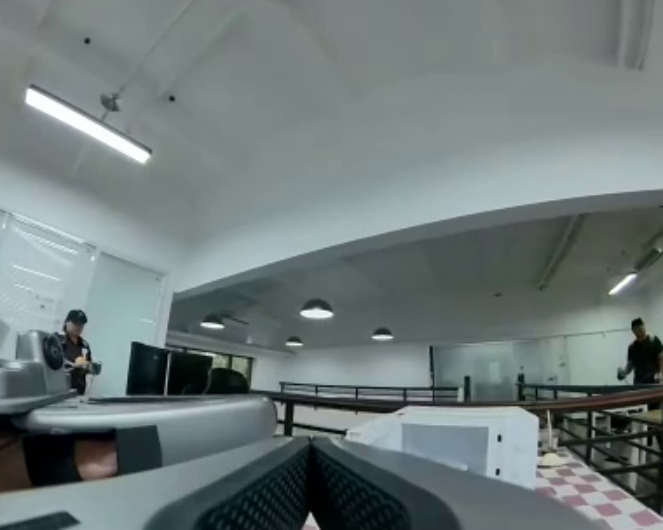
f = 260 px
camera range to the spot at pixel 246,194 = 3.17 metres
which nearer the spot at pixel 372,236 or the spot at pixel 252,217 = The spot at pixel 372,236
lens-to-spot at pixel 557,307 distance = 4.75 metres
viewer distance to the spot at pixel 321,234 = 2.25 metres
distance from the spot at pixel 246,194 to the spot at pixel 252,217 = 0.43 metres
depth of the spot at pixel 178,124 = 2.70 metres
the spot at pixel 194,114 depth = 2.63 metres
